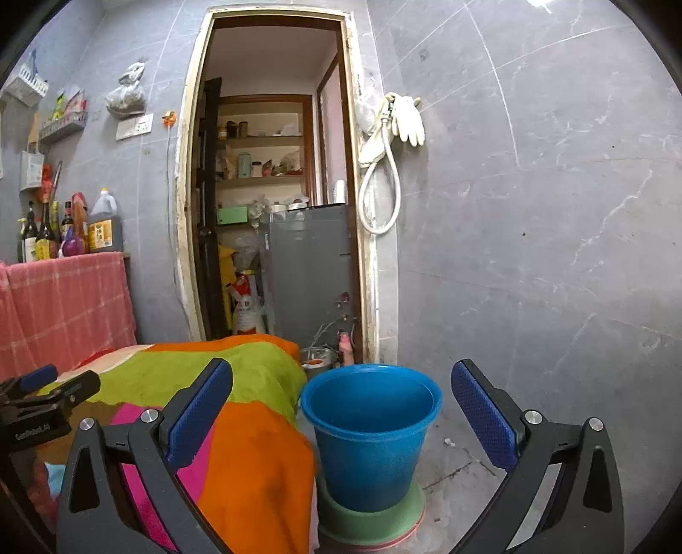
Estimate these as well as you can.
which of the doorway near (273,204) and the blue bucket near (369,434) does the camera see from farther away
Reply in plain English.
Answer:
The doorway is farther.
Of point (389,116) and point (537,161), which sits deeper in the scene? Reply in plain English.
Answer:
Point (389,116) sits farther back.
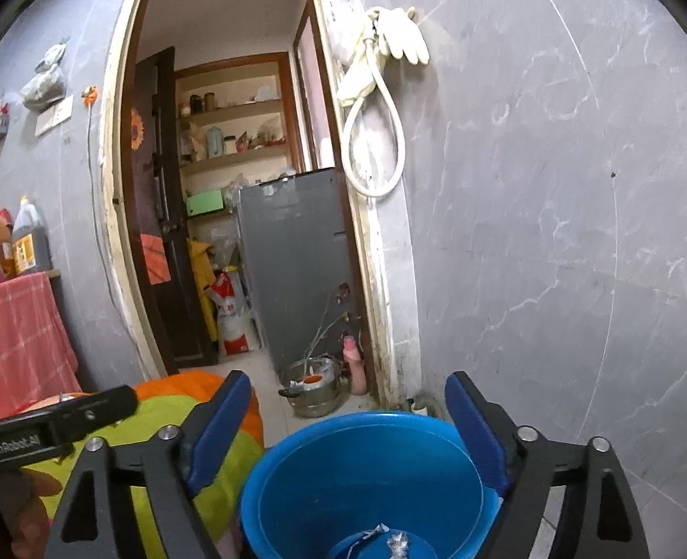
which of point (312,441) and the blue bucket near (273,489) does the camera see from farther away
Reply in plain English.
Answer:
Point (312,441) is farther.
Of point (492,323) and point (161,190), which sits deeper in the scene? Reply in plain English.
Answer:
Point (161,190) sits farther back.
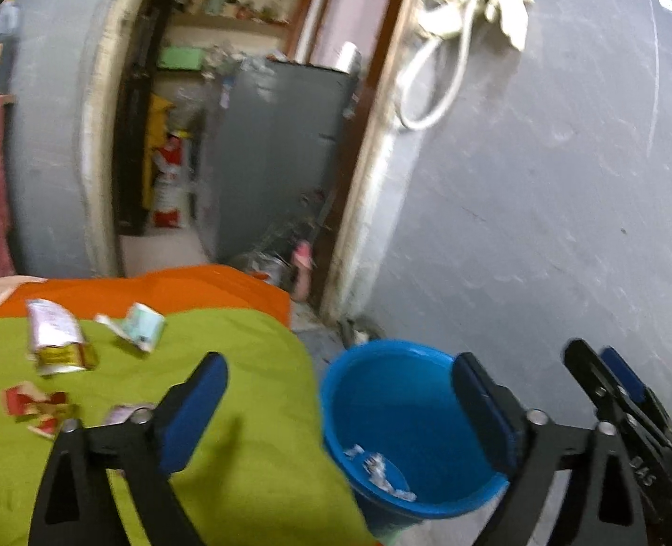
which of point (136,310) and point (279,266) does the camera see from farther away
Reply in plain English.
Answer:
Point (279,266) is farther.
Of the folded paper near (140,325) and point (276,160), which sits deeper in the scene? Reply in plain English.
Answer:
Point (276,160) sits farther back.
